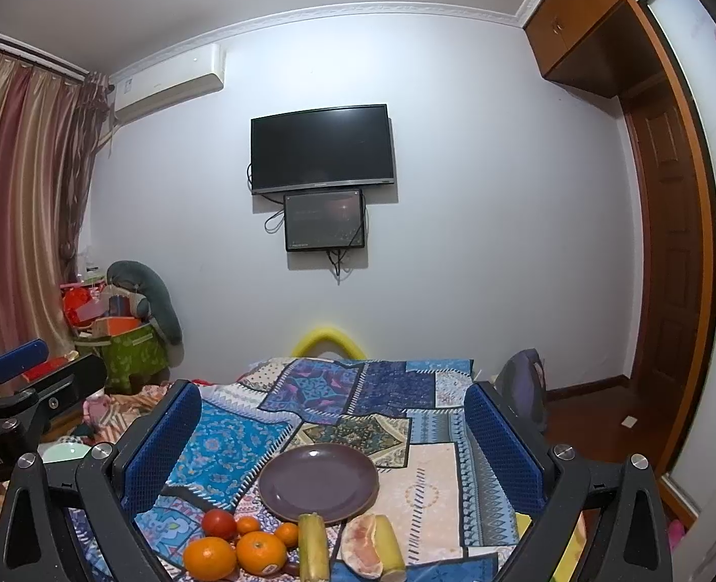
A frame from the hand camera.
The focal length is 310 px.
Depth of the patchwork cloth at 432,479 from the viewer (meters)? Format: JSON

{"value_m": 0.44}

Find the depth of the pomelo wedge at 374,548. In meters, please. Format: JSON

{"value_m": 0.29}

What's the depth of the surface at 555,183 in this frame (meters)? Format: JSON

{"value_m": 1.46}

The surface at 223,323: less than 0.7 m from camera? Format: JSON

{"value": false}

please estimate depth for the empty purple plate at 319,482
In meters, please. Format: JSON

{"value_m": 0.44}

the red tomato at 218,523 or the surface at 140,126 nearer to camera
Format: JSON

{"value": "red tomato at 218,523"}

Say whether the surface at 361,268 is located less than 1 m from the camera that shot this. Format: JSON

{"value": false}

